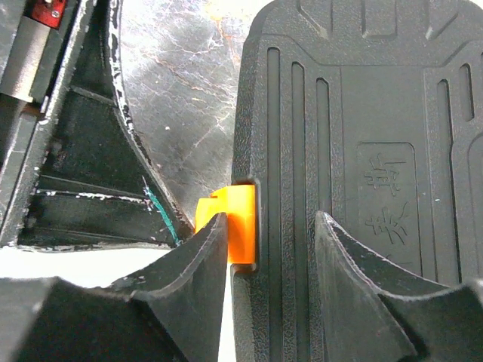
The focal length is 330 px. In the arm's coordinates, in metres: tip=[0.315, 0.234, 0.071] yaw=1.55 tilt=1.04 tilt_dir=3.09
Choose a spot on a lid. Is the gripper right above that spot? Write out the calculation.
Lid: at (381, 113)
Spot straight below the gripper: (273, 219)
Offset right in the image ≈ 0.054 m
Offset up in the image ≈ 0.053 m
Image right, in the arm's axes = (cos(yaw), sin(yaw)) = (cos(1.55), sin(1.55)) = (0.021, 1.000)
Image up, in the arm's axes = (-sin(yaw), cos(yaw)) = (-1.000, 0.021)
Move = offset right × image right + offset up × image up = 0.054 × (0.021, 1.000) + 0.053 × (-1.000, 0.021) = (-0.052, 0.055) m
New position = tip + move = (0.315, 0.234) + (-0.052, 0.055) = (0.263, 0.289) m
Length of the move = √((-0.052)² + 0.055²) = 0.076 m
Lined up (within 0.02 m)? 0.076 ≥ 0.02, so no
